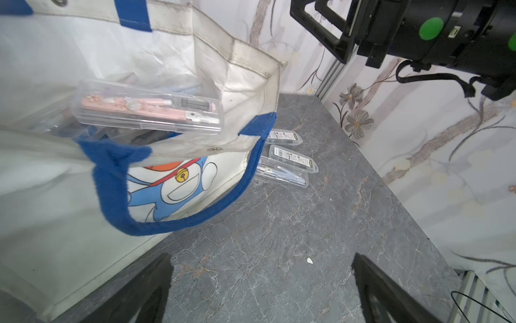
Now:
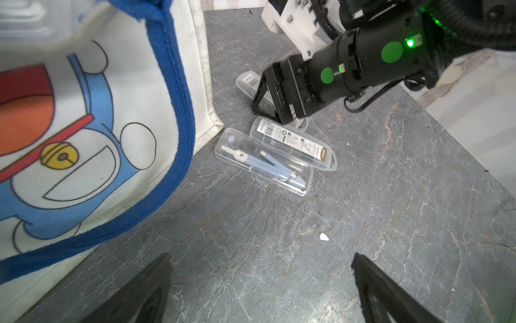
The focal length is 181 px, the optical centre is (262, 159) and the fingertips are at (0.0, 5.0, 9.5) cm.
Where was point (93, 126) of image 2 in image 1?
[198, 162]
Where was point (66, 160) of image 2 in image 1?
[183, 177]
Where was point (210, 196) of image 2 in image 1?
[238, 217]
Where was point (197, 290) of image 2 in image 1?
[226, 277]
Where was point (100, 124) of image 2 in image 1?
[201, 161]
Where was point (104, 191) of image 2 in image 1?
[187, 199]
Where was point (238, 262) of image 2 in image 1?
[253, 265]
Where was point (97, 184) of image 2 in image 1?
[187, 194]
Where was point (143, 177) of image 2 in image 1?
[202, 195]
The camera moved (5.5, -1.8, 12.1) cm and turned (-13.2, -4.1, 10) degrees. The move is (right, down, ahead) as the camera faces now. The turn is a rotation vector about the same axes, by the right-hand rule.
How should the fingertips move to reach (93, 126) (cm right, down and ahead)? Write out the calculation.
Same point in image 1: (198, 162)
Lens distortion: small
Corrected for the turn = (198, 162) rotated by (13.2, 4.1, -10) degrees = (209, 130)
Shift in x = 209 - 93 = 116 px
Pixels from centre = 209 - 262 = -53 px
Depth = (focal length * move right - pixels from centre * move ahead) / shift = (181 * 5.5 - (-53) * 12.1) / 116 = (995.5 - (-641.3)) / 116 = 1636.8 / 116 = 14.1 cm
Right of the camera ≈ -13.2 cm
Down from the camera ≈ -2.4 cm
From the fingertips = (right, down, depth) - fingertips = (-13.2, -2.4, 14.1) - (0.0, 5.0, 9.5) = (-13.2, -7.4, 4.6) cm
Between the fingers? no
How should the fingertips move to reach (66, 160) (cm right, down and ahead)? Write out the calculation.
Same point in image 1: (183, 177)
Lens distortion: small
Corrected for the turn = (183, 177) rotated by (13.2, 4.1, -10) degrees = (199, 147)
Shift in x = 199 - 66 = 133 px
Pixels from centre = 199 - 262 = -63 px
Depth = (focal length * move right - pixels from centre * move ahead) / shift = (181 * 5.5 - (-63) * 12.1) / 133 = (995.5 - (-762.3)) / 133 = 1757.8 / 133 = 13.2 cm
Right of the camera = (x - centre x) * depth / focal length = (66 - 262) * 13.2 / 181 = -14.3 cm
Down from the camera = (y - centre y) * depth / focal length = (160 - 159) * 13.2 / 181 = 0.1 cm
From the fingertips = (right, down, depth) - fingertips = (-14.3, 0.1, 13.2) - (0.0, 5.0, 9.5) = (-14.3, -4.9, 3.7) cm
Between the fingers? no
